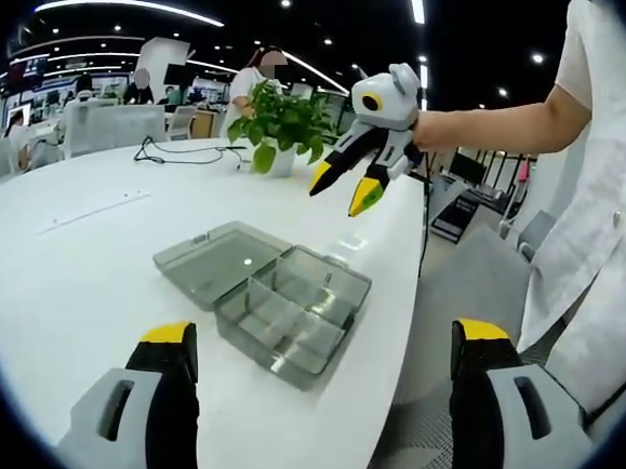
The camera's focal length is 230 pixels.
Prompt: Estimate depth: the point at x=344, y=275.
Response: 0.298 m

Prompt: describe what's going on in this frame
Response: A gripper camera looks across a white table in a busy open office. Someone on the right is holding or wearing a white and black gripper with yellow tips above the table, near an open compartment case and a leafy potted plant. Desks, chairs and a few people are visible in the background under a dark ceiling with strip lights.

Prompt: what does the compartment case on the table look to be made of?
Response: Translucent grey plastic

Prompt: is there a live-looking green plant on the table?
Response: Yes, there's a leafy green plant in a white pot toward the back of the table.

